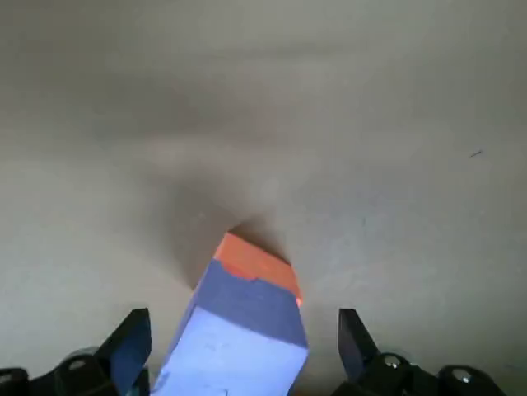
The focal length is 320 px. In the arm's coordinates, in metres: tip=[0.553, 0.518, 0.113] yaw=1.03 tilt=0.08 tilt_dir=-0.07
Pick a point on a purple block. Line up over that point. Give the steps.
Purple block: pixel (240, 330)
Where the gripper would land: (247, 311)
Gap right in the picture ≈ -0.002 m
Gap up in the picture ≈ 0.001 m
Picture right, in the arm's axes = (cos(yaw), sin(yaw)) = (cos(1.03), sin(1.03)) = (0.515, 0.857)
Picture up, in the arm's axes = (-sin(yaw), cos(yaw)) = (-0.857, 0.515)
Move = gap right * picture right + gap up * picture up = -0.002 * (0.515, 0.857) + 0.001 * (-0.857, 0.515) = (-0.002, -0.001) m
Goal = tip + move = (0.553, 0.518) + (-0.002, -0.001) = (0.551, 0.517) m
Distance to move = sqrt((-0.002)^2 + (-0.001)^2) = 0.002 m
Lined up before moving (within 0.02 m)? 0.002 < 0.02, so yes
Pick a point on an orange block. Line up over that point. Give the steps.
Orange block: pixel (255, 259)
Where the gripper would land: (247, 311)
Gap right in the picture ≈ 0.005 m
Gap up in the picture ≈ -0.003 m
Picture right, in the arm's axes = (cos(yaw), sin(yaw)) = (cos(1.03), sin(1.03)) = (0.515, 0.857)
Picture up, in the arm's axes = (-sin(yaw), cos(yaw)) = (-0.857, 0.515)
Move = gap right * picture right + gap up * picture up = 0.005 * (0.515, 0.857) + (-0.003) * (-0.857, 0.515) = (0.005, 0.003) m
Goal = tip + move = (0.553, 0.518) + (0.005, 0.003) = (0.558, 0.521) m
Distance to move = sqrt(0.005^2 + 0.003^2) = 0.006 m
Lined up before moving (within 0.02 m)? 0.006 < 0.02, so yes
